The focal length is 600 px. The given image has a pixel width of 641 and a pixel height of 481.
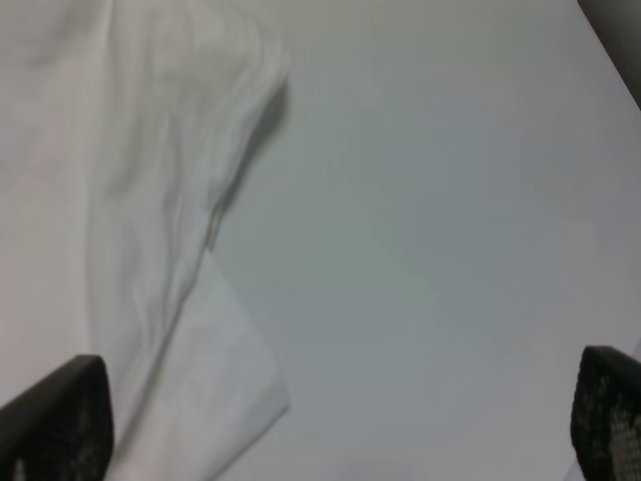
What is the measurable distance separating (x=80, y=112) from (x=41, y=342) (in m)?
0.096

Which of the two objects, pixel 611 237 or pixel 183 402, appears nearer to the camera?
pixel 183 402

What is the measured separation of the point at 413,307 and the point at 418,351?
27mm

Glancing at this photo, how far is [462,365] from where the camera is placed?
1.240 feet

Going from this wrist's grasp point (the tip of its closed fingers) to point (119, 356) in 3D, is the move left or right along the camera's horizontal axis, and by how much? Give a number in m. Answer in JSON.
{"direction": "left", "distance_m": 0.091}

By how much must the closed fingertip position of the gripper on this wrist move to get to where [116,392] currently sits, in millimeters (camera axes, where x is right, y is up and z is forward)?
(-92, -34, 145)

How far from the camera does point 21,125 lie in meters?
0.244

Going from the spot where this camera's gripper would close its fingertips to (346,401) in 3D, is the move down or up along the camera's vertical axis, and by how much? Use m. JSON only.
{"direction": "down", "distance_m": 0.055}

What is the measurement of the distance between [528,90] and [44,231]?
314mm

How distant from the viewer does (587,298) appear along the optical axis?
0.445 m

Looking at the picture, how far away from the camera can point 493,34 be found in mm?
389

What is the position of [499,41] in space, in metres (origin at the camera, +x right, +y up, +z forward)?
(0.117, 0.130, 0.392)

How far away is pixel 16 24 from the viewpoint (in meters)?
0.243

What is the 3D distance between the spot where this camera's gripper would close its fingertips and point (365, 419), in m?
0.229

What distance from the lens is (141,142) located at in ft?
0.885

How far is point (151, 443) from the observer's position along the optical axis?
27.4 cm

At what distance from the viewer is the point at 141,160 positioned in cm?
27.0

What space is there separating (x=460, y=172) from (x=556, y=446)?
208 mm

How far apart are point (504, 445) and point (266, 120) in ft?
0.855

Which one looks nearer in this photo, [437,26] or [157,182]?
[157,182]

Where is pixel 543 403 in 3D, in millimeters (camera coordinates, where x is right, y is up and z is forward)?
(155, -109, 419)

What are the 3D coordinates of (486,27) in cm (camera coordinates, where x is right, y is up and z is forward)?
(10.6, 13.7, 38.6)

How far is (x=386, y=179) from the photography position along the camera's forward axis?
34.4 centimetres

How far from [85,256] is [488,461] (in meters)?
0.280
